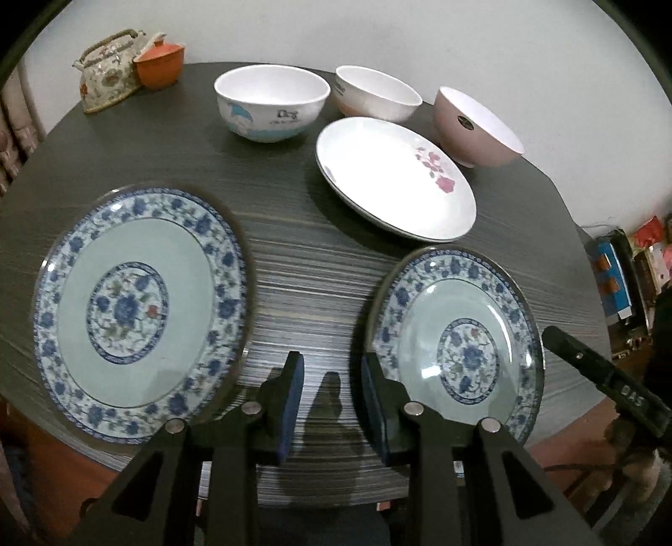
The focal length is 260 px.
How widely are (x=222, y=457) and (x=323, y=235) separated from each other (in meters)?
0.170

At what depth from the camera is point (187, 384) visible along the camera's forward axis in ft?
0.403

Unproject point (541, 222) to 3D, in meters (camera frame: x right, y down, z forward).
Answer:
(0.368, -0.117, 0.332)

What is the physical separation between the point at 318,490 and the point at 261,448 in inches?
4.04

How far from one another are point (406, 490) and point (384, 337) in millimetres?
116

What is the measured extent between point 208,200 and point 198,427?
0.148 meters

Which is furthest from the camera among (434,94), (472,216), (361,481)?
(434,94)

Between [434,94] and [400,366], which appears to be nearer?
[400,366]

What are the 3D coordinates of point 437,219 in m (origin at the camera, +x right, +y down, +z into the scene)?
(0.101, -0.067, 0.228)

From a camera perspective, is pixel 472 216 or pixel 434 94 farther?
pixel 434 94

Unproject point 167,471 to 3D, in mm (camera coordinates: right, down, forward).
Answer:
(-43, 48, 45)

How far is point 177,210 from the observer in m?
0.160

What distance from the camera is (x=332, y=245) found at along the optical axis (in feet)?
0.646

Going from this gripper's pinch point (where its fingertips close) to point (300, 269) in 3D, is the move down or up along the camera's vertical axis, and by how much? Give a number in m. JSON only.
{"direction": "up", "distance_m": 0.049}

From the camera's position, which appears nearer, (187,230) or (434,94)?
(187,230)

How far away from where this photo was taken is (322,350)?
0.538ft

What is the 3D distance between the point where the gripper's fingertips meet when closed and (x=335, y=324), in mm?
44

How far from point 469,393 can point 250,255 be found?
18.7cm

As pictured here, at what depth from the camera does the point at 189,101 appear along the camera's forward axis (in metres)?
0.237

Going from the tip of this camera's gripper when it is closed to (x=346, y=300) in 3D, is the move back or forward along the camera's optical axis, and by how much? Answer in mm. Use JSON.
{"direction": "forward", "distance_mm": 51}

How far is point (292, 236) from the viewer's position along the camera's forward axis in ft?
0.627

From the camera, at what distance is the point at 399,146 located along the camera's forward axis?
25.6 centimetres

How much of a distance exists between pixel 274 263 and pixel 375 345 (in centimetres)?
8.9

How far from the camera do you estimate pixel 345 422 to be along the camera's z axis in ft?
0.488

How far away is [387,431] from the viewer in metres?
0.066

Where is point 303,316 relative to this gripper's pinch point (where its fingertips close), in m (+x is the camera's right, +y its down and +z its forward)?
(-0.018, -0.017, 0.040)

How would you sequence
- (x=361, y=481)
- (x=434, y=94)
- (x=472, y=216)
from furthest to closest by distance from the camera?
1. (x=434, y=94)
2. (x=472, y=216)
3. (x=361, y=481)
